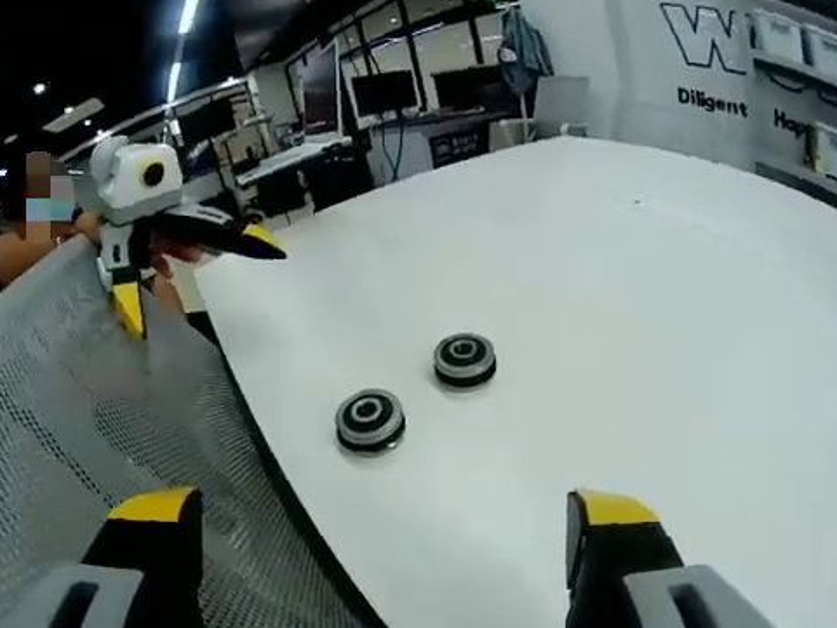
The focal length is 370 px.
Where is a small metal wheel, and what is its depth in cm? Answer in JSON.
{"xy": [369, 421], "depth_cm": 21.3}
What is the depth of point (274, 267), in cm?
50.5
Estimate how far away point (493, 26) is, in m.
2.518
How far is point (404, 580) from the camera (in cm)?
14.6
